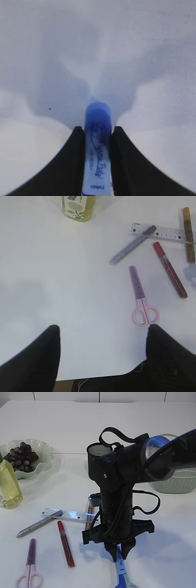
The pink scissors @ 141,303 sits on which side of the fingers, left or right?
right
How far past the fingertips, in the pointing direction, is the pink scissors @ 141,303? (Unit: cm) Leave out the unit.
26.4
